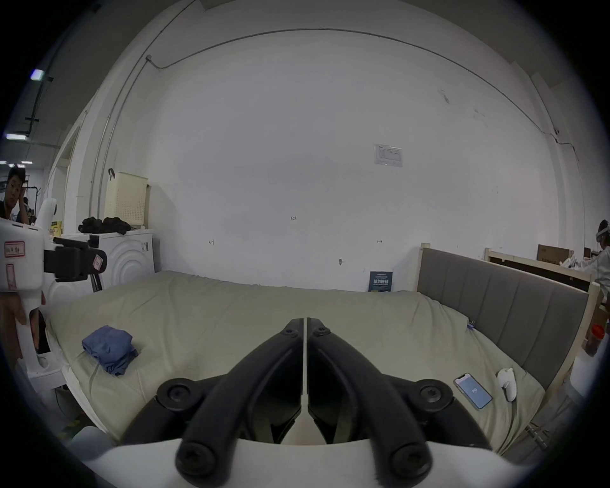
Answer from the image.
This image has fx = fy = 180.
What's the camera's distance to the spot at pixel (208, 128), in cm? No need to be exact. -> About 120 cm
camera to the spot at pixel (152, 231) distance pls
I need it in cm. No need to be exact. -> About 120 cm
Tell me how far into the scene the spot at pixel (314, 335) sits, measured from the camera. I need it in cm. No need to be exact. -> About 8 cm
Depth of the spot at pixel (222, 260) from the viewer, in cm? No need to be exact. -> About 128 cm
